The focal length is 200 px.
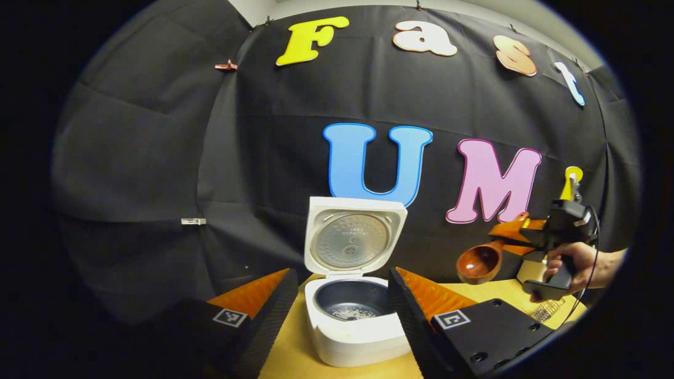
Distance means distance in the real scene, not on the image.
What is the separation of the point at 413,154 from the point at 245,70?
0.792 metres

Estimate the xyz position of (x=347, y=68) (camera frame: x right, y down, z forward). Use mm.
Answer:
(32, -468, 558)

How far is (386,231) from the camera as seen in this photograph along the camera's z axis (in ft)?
1.565

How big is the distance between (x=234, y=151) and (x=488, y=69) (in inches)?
40.79

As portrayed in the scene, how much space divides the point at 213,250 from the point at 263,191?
0.350 m

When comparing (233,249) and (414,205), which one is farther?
(233,249)

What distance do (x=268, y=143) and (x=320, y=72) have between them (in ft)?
1.138

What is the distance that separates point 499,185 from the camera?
0.481 m

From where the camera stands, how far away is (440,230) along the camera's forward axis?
580 mm

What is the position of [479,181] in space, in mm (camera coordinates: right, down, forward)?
(447, -24, 503)

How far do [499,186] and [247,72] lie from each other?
3.586 ft

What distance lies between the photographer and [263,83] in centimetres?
63.6

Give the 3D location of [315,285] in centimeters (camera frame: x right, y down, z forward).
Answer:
(-5.9, 28.7, 46.1)

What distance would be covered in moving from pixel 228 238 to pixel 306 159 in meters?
0.483

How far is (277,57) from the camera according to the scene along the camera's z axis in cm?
61.2

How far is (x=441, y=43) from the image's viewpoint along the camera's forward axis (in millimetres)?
452

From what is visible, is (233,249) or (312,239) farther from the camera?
(233,249)

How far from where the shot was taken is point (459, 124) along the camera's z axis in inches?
19.37

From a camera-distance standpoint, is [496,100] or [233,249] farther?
[233,249]

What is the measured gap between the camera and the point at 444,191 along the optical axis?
54.9 centimetres

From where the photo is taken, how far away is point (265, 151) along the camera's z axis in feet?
2.235
